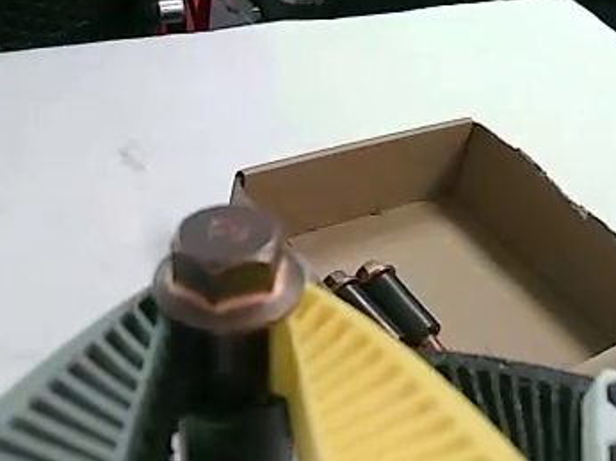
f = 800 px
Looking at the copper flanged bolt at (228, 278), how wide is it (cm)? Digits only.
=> 2.0
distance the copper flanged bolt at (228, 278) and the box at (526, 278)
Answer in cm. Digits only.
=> 32.5
